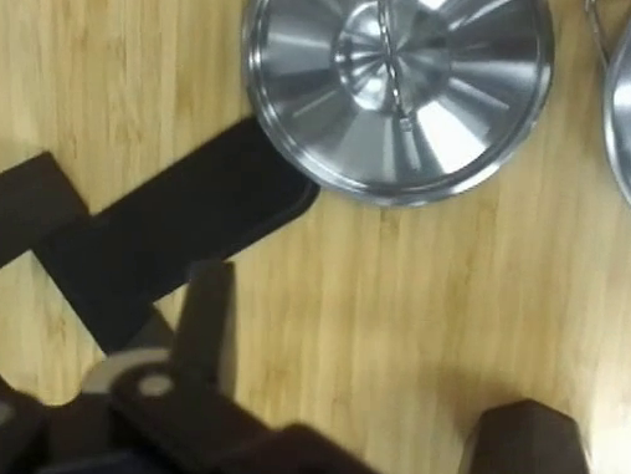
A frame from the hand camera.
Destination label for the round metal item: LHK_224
Guess how far the point at (456, 169) is from the lens. (in cm) Just the number.
Answer:
36.3
How far are the spot seen at (439, 108) and the point at (328, 414) from each other (cm)? Just the number.
Answer:
15.3
what is distance of the point at (170, 459) to the camera
(in cm) Just the number.
Answer:
10.4
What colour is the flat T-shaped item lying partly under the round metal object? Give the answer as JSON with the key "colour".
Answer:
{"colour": "black"}
Which one is more distant from the lens: the point at (328, 414) or the spot seen at (439, 108)?
Answer:
point at (328, 414)
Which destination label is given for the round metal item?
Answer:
LHK_224
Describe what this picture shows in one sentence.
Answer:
A close view from above shows a shiny round metal lid or lidded pot, part of another metal item and a flat black object on a light wooden surface, with dark gripper parts at the bottom edge.
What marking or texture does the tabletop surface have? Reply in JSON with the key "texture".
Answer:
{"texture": "wood grain"}
